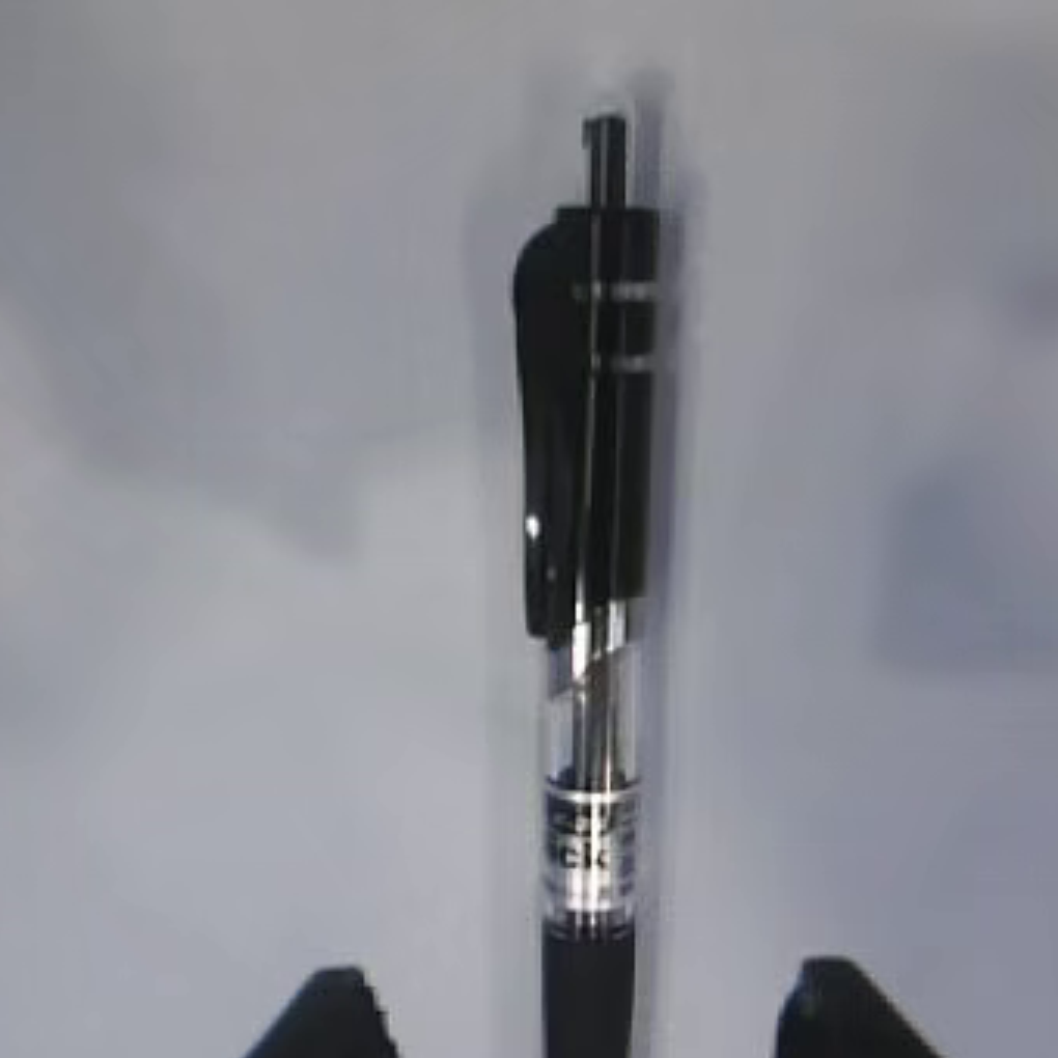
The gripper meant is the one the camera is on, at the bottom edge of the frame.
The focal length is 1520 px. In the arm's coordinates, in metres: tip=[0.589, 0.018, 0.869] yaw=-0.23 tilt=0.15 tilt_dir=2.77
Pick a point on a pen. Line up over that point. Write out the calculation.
Pen: pixel (589, 813)
Where the gripper would land: (642, 680)
Error right in the picture ≈ -0.006 m
Error up in the picture ≈ -0.016 m
Picture right, in the arm's axes = (cos(yaw), sin(yaw)) = (cos(-0.23), sin(-0.23)) = (0.974, -0.228)
Picture up, in the arm's axes = (-sin(yaw), cos(yaw)) = (0.228, 0.974)
Move = error right * picture right + error up * picture up = -0.006 * (0.974, -0.228) + (-0.016) * (0.228, 0.974) = (-0.009, -0.014) m
New position = tip + move = (0.589, 0.018) + (-0.009, -0.014) = (0.580, 0.004) m
Distance to move = sqrt((-0.009)^2 + (-0.014)^2) = 0.017 m
Lined up already (within 0.02 m)? 0.017 < 0.02, so yes
